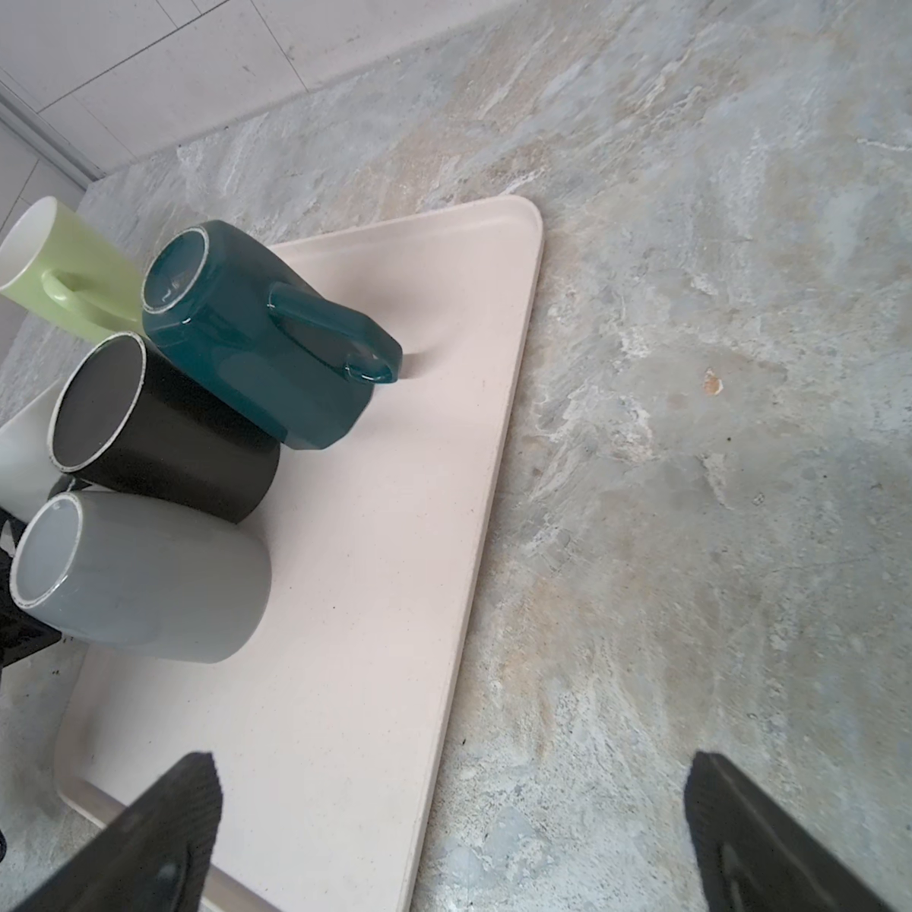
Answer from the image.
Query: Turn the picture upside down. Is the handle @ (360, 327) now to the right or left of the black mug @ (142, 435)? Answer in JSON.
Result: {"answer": "left"}
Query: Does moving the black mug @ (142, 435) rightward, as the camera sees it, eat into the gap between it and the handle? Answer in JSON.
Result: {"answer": "yes"}
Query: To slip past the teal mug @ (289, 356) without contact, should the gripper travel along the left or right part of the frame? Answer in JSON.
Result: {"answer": "right"}
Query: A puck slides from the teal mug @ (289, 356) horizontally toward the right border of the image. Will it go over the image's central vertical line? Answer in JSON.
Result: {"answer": "yes"}
